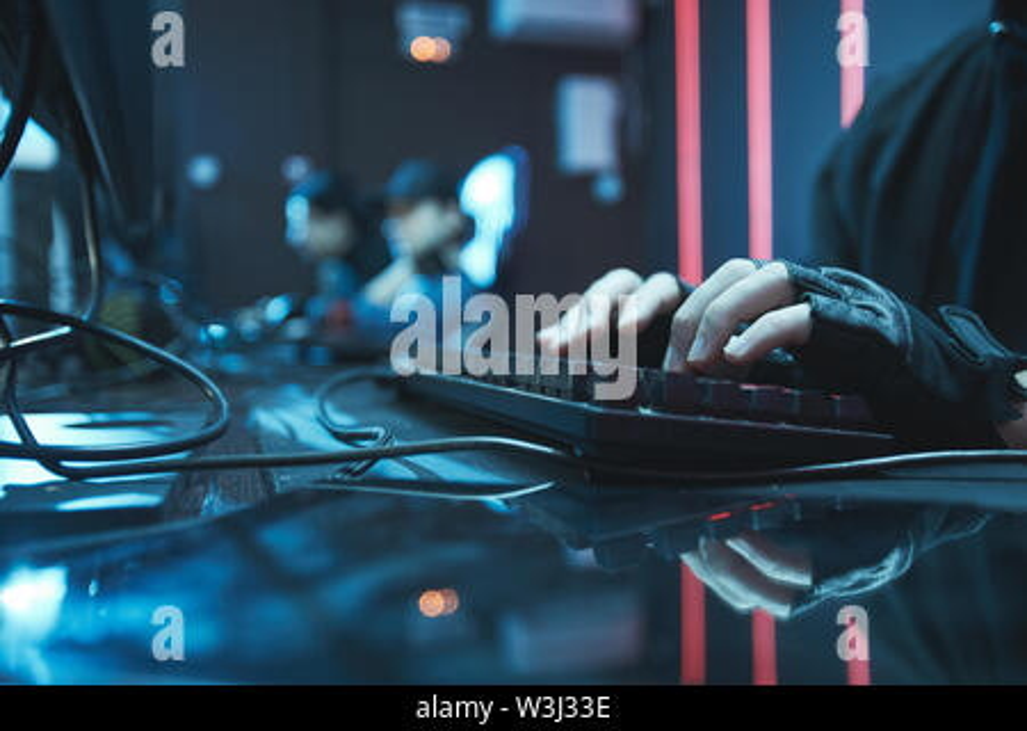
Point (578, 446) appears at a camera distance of 0.651 m.
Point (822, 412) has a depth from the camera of 0.684 m.
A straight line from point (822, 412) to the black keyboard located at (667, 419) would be 0.132 m long.
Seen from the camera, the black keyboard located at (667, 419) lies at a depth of 0.634 m.
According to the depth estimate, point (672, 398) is 0.638 m from the camera.
